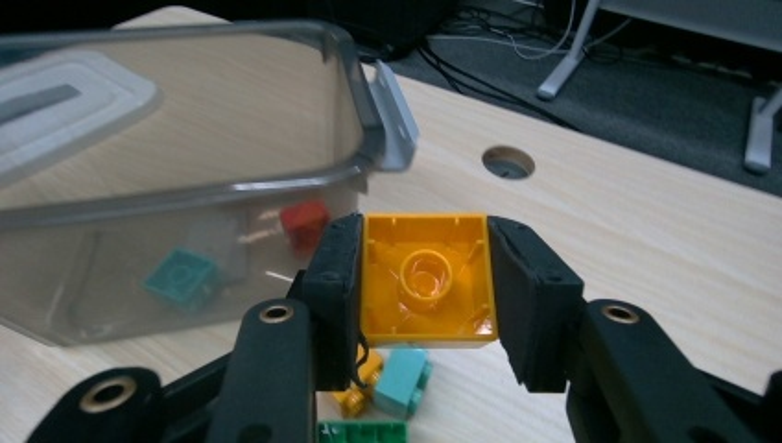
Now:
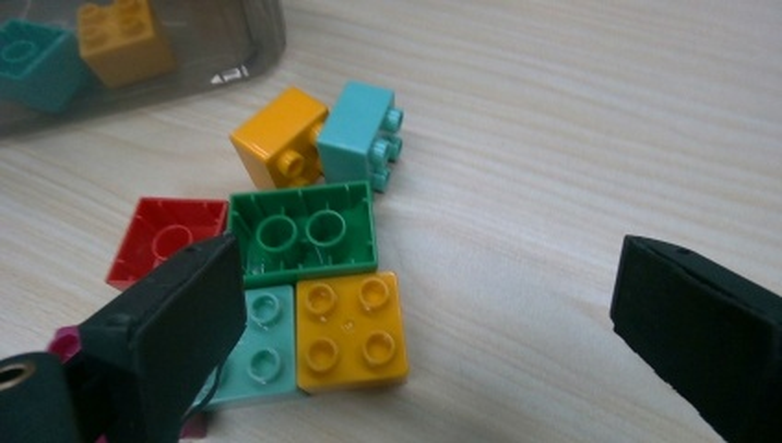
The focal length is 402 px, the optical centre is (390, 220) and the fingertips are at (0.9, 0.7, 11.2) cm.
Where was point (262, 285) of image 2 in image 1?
out of view
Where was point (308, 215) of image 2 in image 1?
[362, 435]
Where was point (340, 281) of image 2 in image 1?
out of view
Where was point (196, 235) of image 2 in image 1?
out of view
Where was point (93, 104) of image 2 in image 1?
[213, 310]
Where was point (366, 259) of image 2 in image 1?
out of view
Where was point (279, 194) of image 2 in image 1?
[345, 424]
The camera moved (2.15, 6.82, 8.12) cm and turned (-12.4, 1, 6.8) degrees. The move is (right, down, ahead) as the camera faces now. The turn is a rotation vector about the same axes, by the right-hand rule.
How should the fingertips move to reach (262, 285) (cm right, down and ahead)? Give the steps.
Same point in image 1: out of view, so can't triangulate
Depth by eye ~ 12.5 cm
Right of the camera = (x - centre x) * depth / focal length = (262 - 390) * 12.5 / 402 = -4.0 cm
Down from the camera = (y - centre y) * depth / focal length = (285 - 220) * 12.5 / 402 = 2.0 cm
Offset = (right, down, depth) - fingertips = (-4.0, 2.0, 12.5) - (0.9, 0.7, 11.2) = (-4.9, 1.3, 1.3) cm
Is that point where the fingertips would close? maybe
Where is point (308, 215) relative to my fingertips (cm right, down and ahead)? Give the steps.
Same point in image 1: (362, 435)
Lens distortion: small
Corrected for the turn = (362, 435) rotated by (12.4, -1, -6.8) degrees = (376, 336)
Parallax in y = 336 - 215 = 121 px
Pixels from centre = 336 - 220 = 116 px
Depth = (focal length * move down - pixels from centre * move ahead) / parallax = (402 * 6.82 - 116 * 8.12) / 121 = (2741.64 - 941.92) / 121 = 1799.72 / 121 = 14.9 cm
Right of the camera = (x - centre x) * depth / focal length = (308 - 390) * 14.9 / 402 = -3.0 cm
Down from the camera = (y - centre y) * depth / focal length = (215 - 220) * 14.9 / 402 = -0.2 cm
Offset = (right, down, depth) - fingertips = (-3.0, -0.2, 14.9) - (0.9, 0.7, 11.2) = (-3.9, -0.9, 3.7) cm
Is that point where the fingertips would close? no
